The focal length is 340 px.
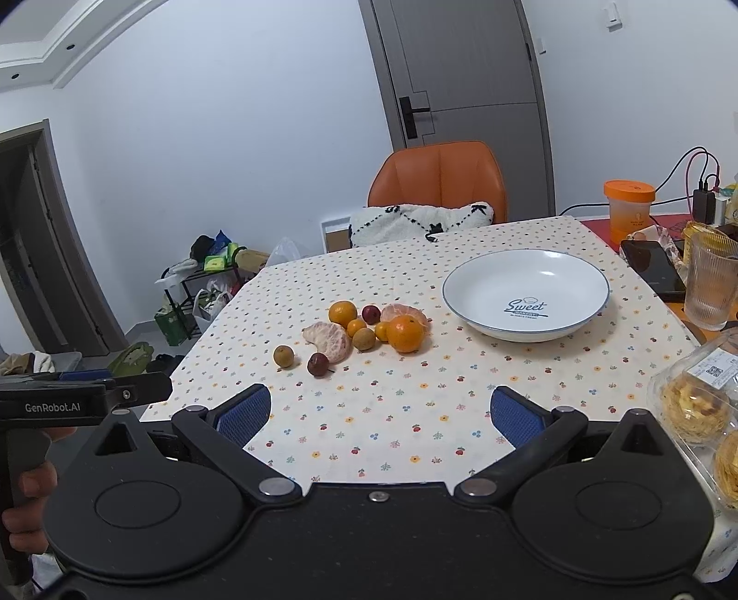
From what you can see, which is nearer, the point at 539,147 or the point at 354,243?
the point at 354,243

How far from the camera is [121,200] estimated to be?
6.271 feet

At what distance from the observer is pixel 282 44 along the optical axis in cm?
145.6

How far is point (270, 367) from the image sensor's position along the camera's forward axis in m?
0.416

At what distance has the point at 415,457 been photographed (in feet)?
0.857

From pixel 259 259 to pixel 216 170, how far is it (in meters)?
0.637

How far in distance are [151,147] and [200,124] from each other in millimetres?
430

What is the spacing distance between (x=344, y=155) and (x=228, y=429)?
6.198 feet

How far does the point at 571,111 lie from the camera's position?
1.248 meters

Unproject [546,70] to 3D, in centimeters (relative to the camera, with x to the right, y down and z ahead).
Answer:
(87.1, -121.5, 133.1)

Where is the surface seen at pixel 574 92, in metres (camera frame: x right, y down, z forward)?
(0.882, -0.956, 1.152)

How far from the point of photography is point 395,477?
0.248 metres

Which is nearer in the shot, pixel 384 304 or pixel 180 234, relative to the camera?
pixel 384 304

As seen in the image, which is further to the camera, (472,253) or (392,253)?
(392,253)

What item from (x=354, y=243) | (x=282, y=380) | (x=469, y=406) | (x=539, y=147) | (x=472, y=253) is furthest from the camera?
(x=539, y=147)

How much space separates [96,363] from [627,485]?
3323mm

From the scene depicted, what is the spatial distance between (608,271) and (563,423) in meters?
0.462

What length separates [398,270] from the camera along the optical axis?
0.590 metres

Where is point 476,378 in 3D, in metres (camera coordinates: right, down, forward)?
(0.096, 0.073, 0.326)

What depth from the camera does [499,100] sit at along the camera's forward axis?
154.5cm

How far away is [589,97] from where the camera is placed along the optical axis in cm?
105.7

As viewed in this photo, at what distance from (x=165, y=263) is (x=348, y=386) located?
7.791ft

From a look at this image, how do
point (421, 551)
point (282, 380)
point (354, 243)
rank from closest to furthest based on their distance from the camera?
point (421, 551) → point (282, 380) → point (354, 243)
